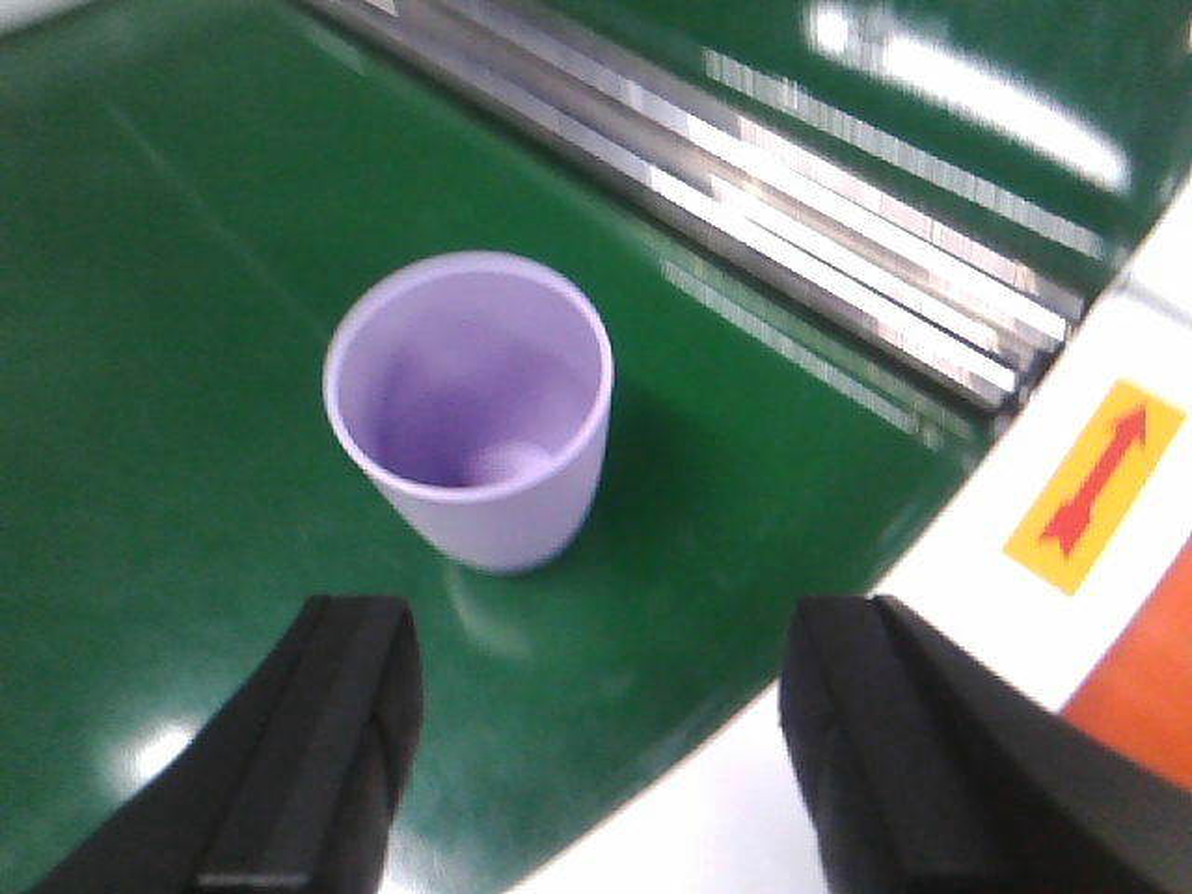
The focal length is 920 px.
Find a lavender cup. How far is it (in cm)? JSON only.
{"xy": [470, 412], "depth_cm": 31.8}
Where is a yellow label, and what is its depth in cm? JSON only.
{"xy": [1090, 488], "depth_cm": 28.7}
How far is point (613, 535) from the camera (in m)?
0.329
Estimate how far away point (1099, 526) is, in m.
0.281
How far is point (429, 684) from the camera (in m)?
0.308
